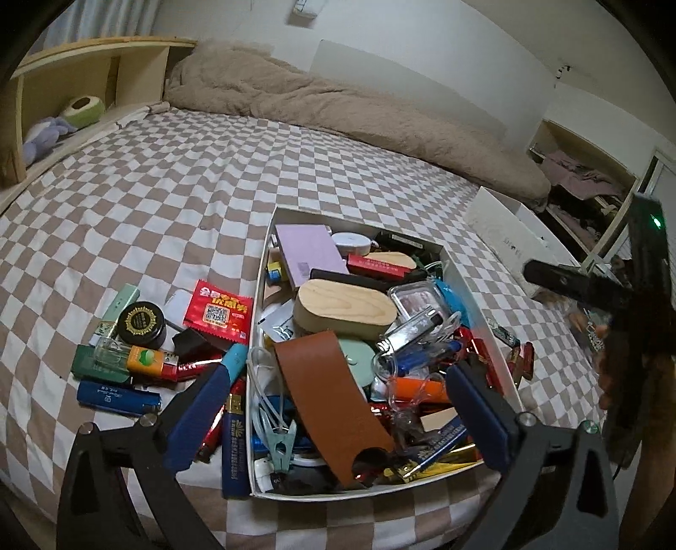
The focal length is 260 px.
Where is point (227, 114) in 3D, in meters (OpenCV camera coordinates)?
(-0.396, -0.641, 0.730)

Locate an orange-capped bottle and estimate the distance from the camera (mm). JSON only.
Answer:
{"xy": [144, 358], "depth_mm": 162}

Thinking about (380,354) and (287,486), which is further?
(380,354)

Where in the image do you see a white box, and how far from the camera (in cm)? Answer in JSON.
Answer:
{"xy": [454, 275], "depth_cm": 35.7}

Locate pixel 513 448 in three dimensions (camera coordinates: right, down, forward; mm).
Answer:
(54, 48, 54)

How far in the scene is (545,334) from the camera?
1.313ft

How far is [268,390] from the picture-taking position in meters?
0.177

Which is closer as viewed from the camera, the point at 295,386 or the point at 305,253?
the point at 295,386

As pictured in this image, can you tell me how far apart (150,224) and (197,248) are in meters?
0.097

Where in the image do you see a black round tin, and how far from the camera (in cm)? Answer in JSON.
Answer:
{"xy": [142, 324], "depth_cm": 18.3}

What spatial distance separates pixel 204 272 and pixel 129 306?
99 mm

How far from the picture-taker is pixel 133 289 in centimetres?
20.9

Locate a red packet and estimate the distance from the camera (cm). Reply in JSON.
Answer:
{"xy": [220, 311], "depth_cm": 22.9}

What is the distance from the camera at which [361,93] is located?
2.908 ft

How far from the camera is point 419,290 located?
30.5 centimetres

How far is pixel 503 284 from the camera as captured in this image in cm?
47.5

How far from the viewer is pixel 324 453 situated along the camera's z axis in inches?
5.46

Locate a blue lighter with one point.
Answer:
(118,397)

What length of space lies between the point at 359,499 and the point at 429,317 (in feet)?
0.602

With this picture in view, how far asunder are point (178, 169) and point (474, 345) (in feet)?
1.895

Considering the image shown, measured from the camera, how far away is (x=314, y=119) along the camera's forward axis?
0.828 meters

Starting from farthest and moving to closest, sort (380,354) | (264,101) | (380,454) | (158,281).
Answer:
1. (264,101)
2. (158,281)
3. (380,354)
4. (380,454)
